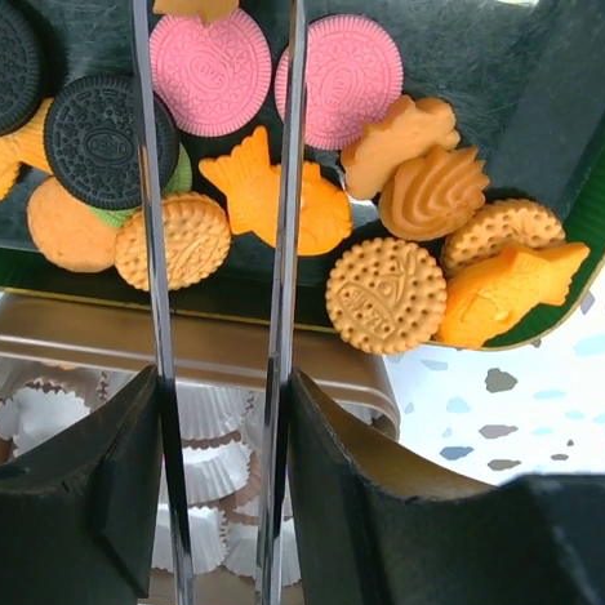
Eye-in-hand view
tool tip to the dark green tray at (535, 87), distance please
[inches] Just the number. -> 6.1
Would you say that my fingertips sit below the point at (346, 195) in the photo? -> yes
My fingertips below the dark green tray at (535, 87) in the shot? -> yes
